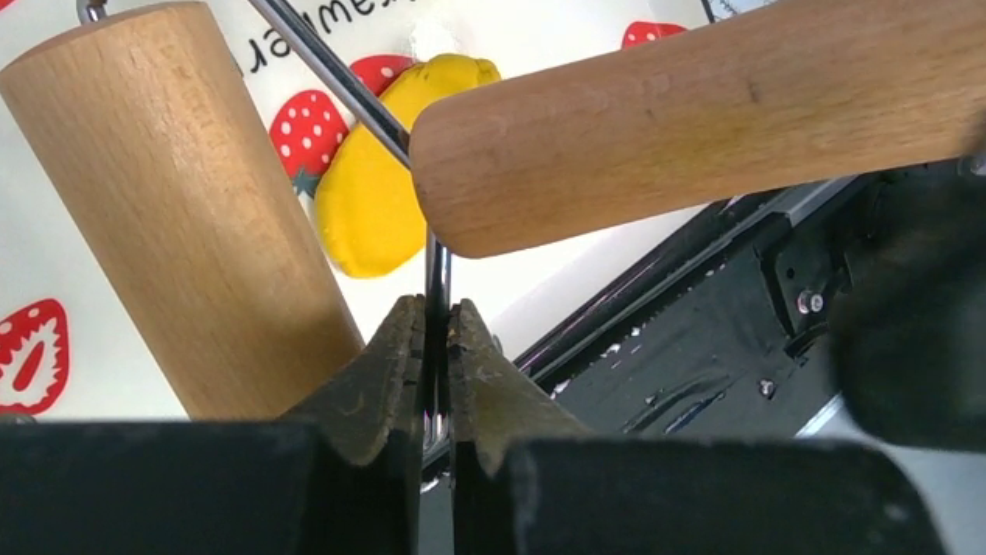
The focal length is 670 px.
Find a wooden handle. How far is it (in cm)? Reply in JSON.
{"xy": [747, 81], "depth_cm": 8.9}
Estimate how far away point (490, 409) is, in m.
0.084
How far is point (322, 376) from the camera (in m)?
0.127
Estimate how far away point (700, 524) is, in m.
0.031
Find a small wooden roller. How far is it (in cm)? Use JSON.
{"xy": [179, 205], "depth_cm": 11.3}
